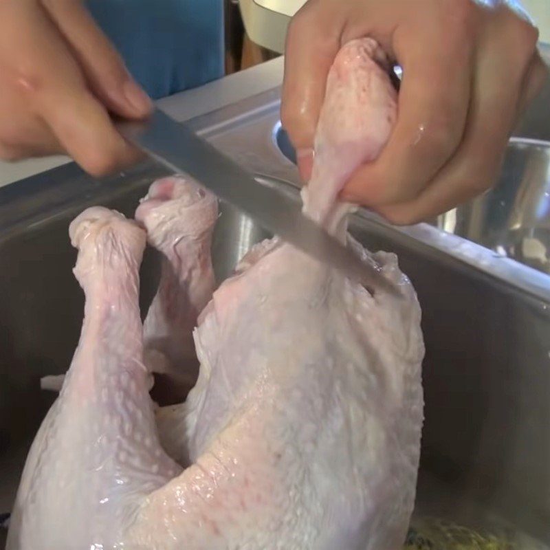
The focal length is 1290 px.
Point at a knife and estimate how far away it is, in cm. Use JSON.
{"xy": [245, 193], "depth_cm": 69.3}
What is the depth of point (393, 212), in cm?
71.6
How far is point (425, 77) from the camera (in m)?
0.649
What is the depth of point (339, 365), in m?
0.744
